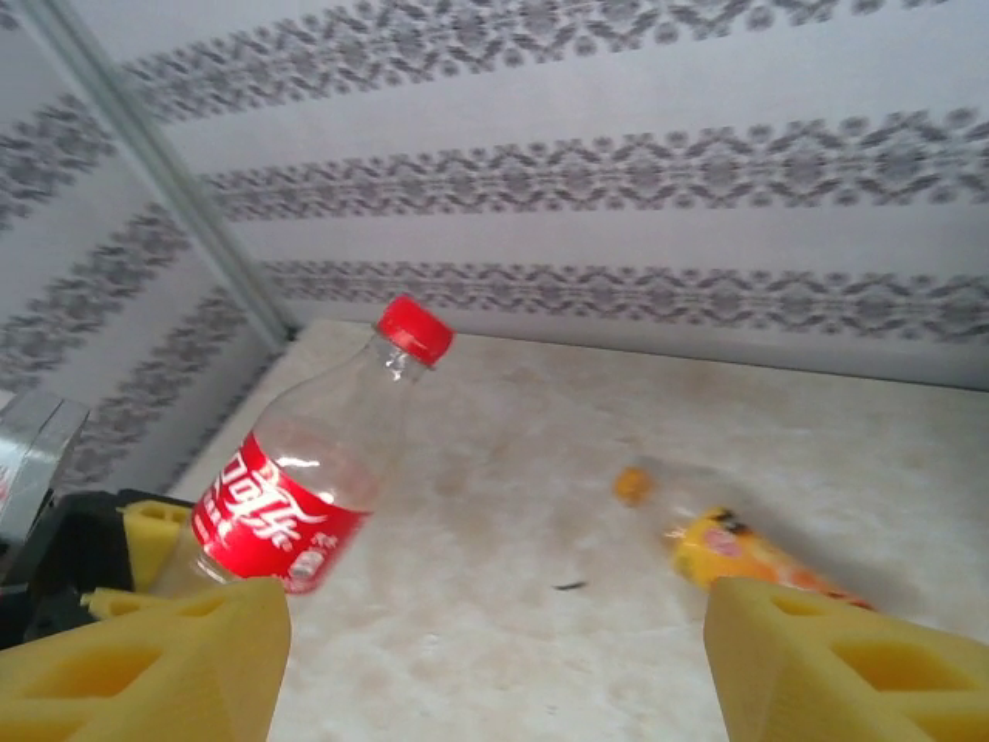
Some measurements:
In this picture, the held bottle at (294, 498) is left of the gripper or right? left
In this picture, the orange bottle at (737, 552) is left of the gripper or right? right
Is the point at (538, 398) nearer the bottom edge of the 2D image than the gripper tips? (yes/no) no
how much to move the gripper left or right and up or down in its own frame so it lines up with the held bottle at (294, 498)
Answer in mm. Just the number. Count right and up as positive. (-78, -72)
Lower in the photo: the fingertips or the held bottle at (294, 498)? the fingertips
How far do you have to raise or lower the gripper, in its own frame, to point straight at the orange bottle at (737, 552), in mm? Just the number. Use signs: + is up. -215
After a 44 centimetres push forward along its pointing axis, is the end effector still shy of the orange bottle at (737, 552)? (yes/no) no
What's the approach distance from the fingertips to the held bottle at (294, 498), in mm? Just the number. 123
